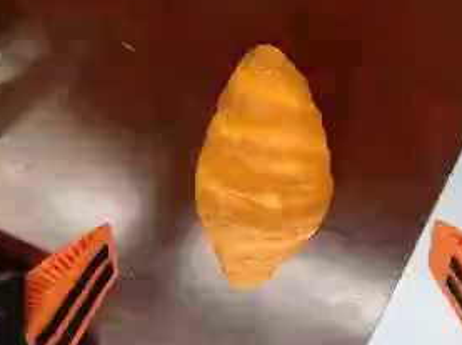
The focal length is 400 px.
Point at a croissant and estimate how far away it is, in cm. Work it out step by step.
Pixel: (264, 179)
Endpoints: (196, 172), (328, 158)
Size in the image = √((328 − 196)² + (172 − 158)²) = 133 px
Actual size ≈ 6.5 cm
Distance from the camera = focal length × actual size ÷ size in the image = 400 × 6.5 ÷ 133 = 19.5 cm
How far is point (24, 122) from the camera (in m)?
0.25
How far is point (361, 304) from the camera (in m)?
0.27
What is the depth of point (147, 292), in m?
0.31
